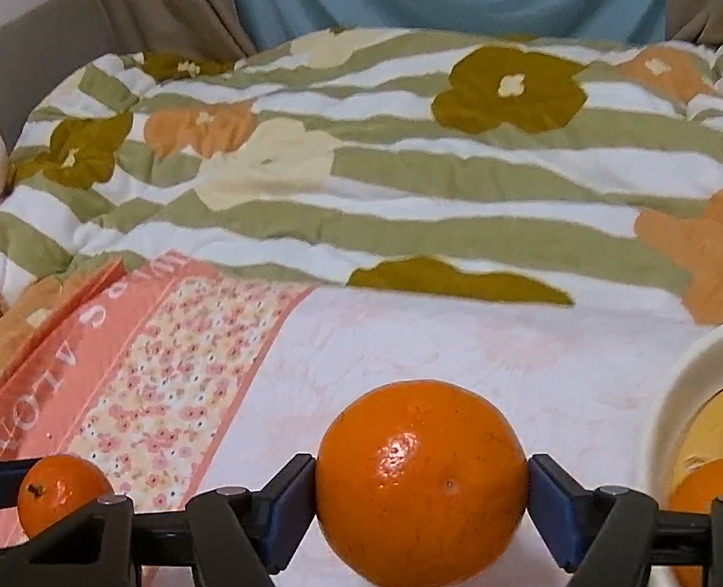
Depth estimate for the spot at (224, 103), please. Give it in cm. Answer in JSON.
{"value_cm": 106.9}
i need the depth for the spot at (315, 45)
Give it in cm. Answer in JSON.
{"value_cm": 119.0}
Which has the larger depth value, the spot at (224, 165) or the spot at (234, 557)? Answer in JSON.
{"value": "spot at (224, 165)"}
What's the distance to the spot at (698, 322) from the camera position? Give it in cm. Answer in JSON.
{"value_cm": 48.5}
please estimate depth for the spot at (627, 59)
Give it in cm. Answer in JSON.
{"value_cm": 93.4}
how far is the spot at (627, 59) from the spot at (234, 557) in real life
Give it in cm. Answer in JSON.
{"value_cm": 114.0}
please estimate depth for the spot at (391, 142)
Give it in cm. Answer in JSON.
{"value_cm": 84.1}
